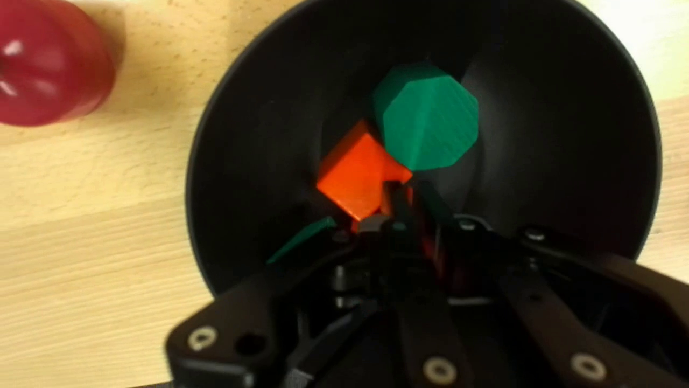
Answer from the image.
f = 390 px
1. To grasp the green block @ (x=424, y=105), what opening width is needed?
45 mm
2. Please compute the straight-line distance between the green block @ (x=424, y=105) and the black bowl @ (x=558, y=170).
69 mm
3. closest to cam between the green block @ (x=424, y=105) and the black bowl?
The green block
